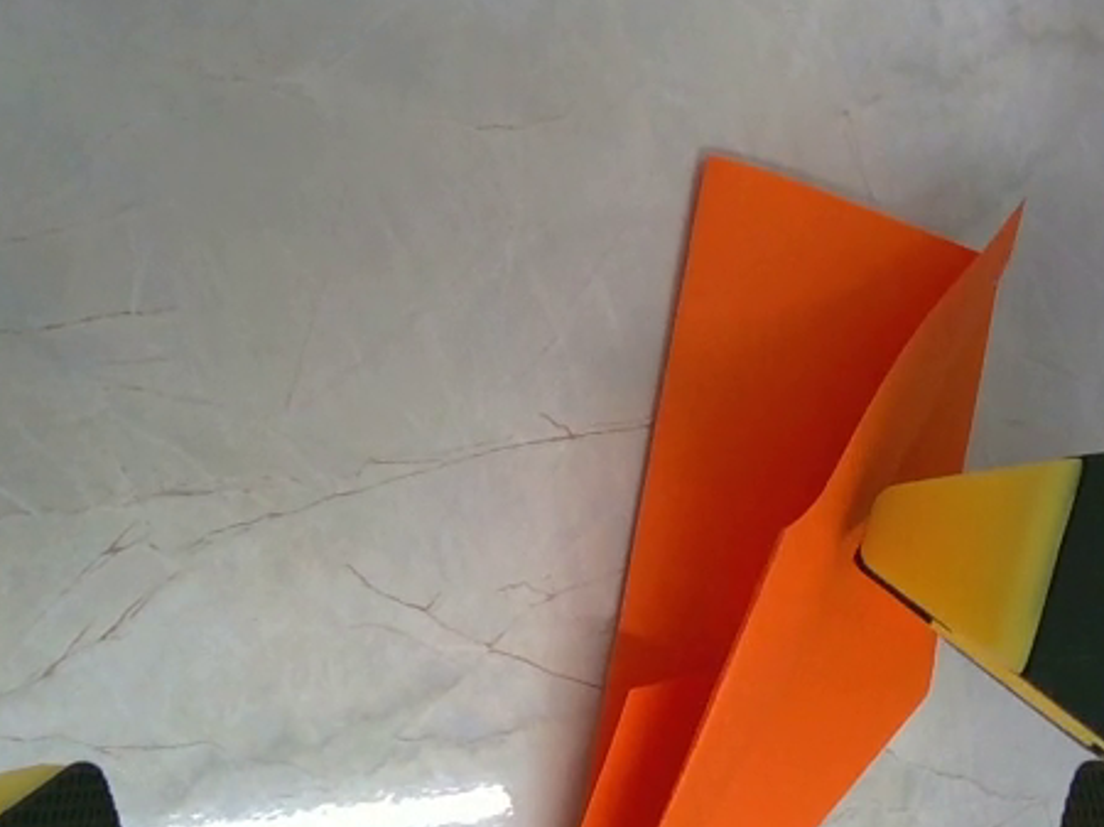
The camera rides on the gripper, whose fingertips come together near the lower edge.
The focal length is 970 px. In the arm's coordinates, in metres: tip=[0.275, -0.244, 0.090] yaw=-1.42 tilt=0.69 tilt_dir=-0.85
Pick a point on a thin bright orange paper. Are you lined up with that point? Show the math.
Thin bright orange paper: pixel (769, 668)
Spot straight below the gripper: (322, 636)
Offset right in the image ≈ 0.084 m
Offset up in the image ≈ -0.018 m
Image right, in the arm's axes = (cos(yaw), sin(yaw)) = (cos(-1.42), sin(-1.42)) = (0.150, -0.989)
Image up, in the arm's axes = (-sin(yaw), cos(yaw)) = (0.989, 0.150)
Move = offset right × image right + offset up × image up = 0.084 × (0.150, -0.989) + (-0.018) × (0.989, 0.150) = (-0.005, -0.086) m
Goal = tip + move = (0.275, -0.244) + (-0.005, -0.086) = (0.270, -0.330) m
Distance to move = √((-0.005)² + (-0.086)²) = 0.086 m
Lined up (within 0.02 m)? 0.086 ≥ 0.02, so no
